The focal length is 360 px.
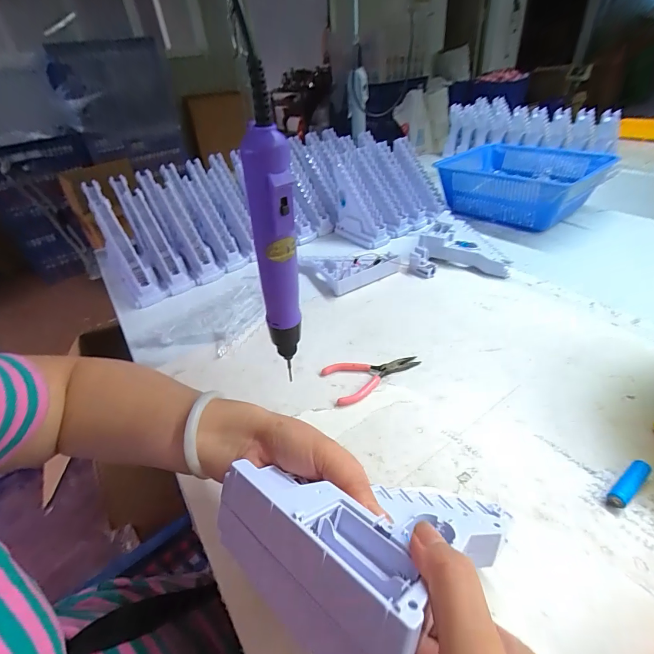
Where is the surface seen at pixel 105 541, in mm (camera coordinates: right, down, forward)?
(-520, 505, 839)

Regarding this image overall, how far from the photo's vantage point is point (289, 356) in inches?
14.44

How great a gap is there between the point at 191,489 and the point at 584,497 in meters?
0.348

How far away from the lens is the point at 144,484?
1.808ft

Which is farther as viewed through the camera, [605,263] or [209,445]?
[605,263]

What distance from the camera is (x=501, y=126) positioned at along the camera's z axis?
1020mm

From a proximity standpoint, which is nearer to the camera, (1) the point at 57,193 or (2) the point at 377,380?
(2) the point at 377,380

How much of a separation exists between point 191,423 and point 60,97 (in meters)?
2.396

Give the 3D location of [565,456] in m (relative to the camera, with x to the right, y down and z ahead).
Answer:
(0.225, 0.122, 0.337)

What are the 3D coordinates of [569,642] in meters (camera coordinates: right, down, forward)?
(0.159, 0.207, 0.234)

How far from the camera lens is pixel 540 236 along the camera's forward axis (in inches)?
27.78

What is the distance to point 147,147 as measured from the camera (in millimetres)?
2016

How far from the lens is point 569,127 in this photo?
88.0cm

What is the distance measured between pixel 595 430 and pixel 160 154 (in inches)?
92.86

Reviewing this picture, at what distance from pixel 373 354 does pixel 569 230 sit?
540 mm

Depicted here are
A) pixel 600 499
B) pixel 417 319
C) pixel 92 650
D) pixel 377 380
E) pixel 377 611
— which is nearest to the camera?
pixel 377 611

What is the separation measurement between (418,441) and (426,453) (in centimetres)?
1.5

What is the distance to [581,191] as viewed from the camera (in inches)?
25.87

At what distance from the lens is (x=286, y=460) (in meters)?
0.252

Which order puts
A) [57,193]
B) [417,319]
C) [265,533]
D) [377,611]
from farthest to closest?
1. [57,193]
2. [417,319]
3. [265,533]
4. [377,611]

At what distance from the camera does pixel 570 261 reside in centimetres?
65.2

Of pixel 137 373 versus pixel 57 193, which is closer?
pixel 137 373

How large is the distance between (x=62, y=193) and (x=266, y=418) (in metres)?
2.226
